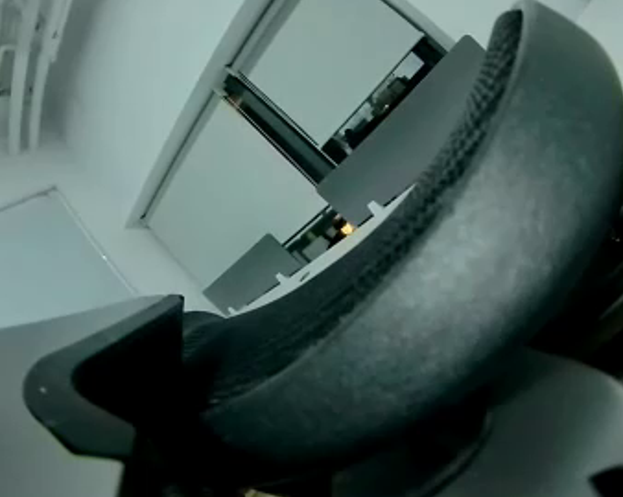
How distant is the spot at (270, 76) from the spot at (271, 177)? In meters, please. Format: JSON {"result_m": 0.52}
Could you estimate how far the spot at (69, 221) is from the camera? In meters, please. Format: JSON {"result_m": 1.53}
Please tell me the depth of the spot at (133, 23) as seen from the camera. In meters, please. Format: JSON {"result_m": 0.95}
